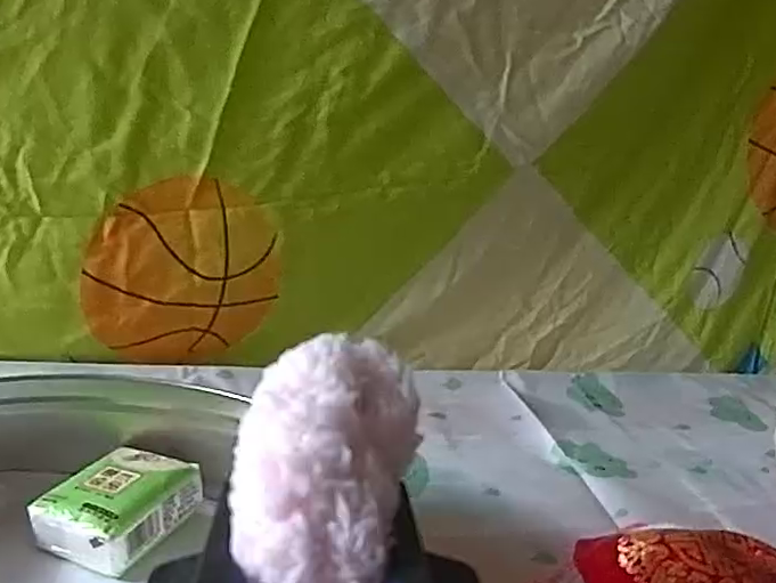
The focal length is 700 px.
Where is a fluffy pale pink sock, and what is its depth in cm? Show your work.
Pixel: (328, 436)
Edges: (231, 535), (385, 560)
Apparent span = √((385 - 231)² + (560 - 535)²) = 156 px
Actual span ≈ 2.2 cm
Depth = focal length × actual span / apparent span = 700 × 2.2 / 156 = 9.9 cm
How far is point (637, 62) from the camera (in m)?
0.47
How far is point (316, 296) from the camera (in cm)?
51.6
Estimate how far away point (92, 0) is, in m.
0.42
